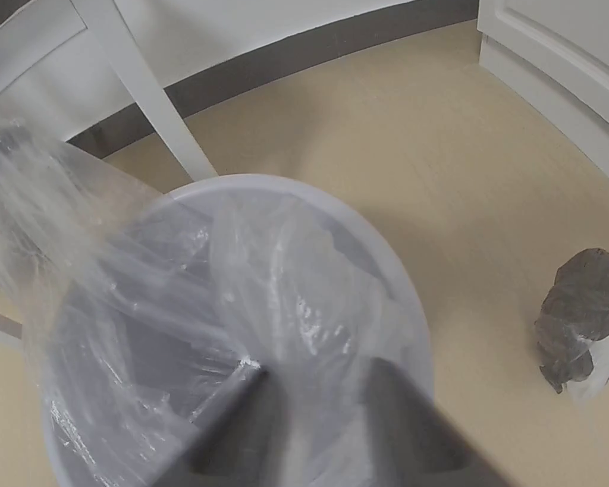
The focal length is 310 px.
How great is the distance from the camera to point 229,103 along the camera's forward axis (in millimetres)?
676

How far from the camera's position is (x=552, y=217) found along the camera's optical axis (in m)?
0.358

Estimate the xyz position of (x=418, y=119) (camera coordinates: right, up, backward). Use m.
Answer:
(0.208, 0.223, -0.506)

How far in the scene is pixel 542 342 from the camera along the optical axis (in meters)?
0.245

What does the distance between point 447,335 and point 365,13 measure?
0.692 m

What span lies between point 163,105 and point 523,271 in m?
0.444

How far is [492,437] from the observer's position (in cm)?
26.9

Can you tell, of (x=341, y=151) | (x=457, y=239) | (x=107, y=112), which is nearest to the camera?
(x=457, y=239)

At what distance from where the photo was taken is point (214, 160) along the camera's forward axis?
580 mm

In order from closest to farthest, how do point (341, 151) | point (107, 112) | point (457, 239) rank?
point (457, 239) < point (341, 151) < point (107, 112)

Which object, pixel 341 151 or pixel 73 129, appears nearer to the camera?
pixel 341 151

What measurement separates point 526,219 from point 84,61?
2.862 ft

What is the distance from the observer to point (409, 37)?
2.139ft

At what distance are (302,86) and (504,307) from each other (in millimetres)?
590

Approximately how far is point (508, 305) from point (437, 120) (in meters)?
0.342

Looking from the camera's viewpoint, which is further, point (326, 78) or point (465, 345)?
point (326, 78)

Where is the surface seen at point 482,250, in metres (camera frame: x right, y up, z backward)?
(0.232, -0.013, -0.369)

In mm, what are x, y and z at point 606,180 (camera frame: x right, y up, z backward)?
(481, 84, -351)

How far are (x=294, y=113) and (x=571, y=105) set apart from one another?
20.33 inches

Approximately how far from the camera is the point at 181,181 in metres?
0.575

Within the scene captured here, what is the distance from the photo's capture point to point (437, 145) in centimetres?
46.8

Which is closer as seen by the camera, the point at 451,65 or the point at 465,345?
the point at 465,345

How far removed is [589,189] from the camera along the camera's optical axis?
35.6 cm
